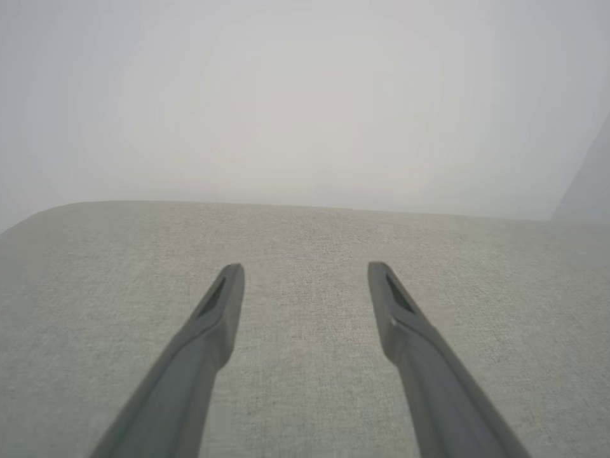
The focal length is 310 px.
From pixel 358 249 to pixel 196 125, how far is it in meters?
0.369

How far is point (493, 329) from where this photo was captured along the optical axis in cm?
26.0

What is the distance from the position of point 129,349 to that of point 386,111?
1.634 feet

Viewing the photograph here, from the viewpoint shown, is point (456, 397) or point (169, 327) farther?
point (169, 327)

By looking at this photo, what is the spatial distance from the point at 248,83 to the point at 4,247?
390 millimetres

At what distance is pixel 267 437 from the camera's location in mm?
185

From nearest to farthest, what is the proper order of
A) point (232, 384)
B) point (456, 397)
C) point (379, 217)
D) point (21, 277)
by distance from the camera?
point (456, 397) → point (232, 384) → point (21, 277) → point (379, 217)

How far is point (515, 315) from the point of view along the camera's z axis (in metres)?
0.275

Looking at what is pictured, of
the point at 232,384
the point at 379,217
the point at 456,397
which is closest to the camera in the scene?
the point at 456,397

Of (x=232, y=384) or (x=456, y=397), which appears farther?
(x=232, y=384)

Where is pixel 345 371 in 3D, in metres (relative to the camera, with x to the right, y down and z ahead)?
(0.030, 0.102, 0.220)

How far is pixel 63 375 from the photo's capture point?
0.209 metres

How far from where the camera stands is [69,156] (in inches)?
21.29

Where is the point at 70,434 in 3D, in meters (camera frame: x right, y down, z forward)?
(-0.139, 0.122, 0.179)

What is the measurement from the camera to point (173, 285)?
0.282 metres

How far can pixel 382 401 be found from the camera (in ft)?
0.673

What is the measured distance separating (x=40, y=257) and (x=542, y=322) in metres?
0.503

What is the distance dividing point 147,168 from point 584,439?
2.146 feet

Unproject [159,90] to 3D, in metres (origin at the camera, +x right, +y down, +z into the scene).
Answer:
(-0.238, -0.227, 0.491)

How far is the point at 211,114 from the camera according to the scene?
1.699 ft

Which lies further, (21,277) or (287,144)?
(287,144)

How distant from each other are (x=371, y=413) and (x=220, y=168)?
482 millimetres

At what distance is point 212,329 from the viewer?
3.13 inches
